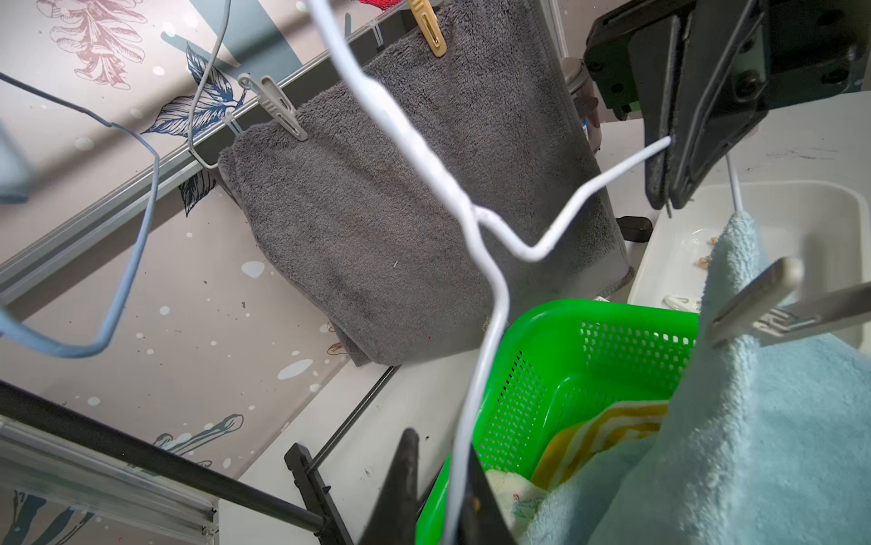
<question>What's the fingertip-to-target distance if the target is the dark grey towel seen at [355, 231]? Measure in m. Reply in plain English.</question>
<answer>The gap from the gripper tips to the dark grey towel seen at [355, 231] is around 0.312 m.</answer>
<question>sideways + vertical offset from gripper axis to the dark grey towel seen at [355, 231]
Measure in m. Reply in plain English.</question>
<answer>The in-plane displacement from the gripper axis to the dark grey towel seen at [355, 231] amounts to 0.096 m left and 0.047 m down.</answer>
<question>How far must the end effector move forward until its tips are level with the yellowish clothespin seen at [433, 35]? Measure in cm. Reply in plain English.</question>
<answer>For the fingertips to be even with the yellowish clothespin seen at [433, 35], the arm must advance 26.2 cm.</answer>
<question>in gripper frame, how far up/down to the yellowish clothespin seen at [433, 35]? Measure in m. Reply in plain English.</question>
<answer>The TCP, moving up or down in the gripper's frame to center on the yellowish clothespin seen at [433, 35], needs to go 0.136 m up.</answer>
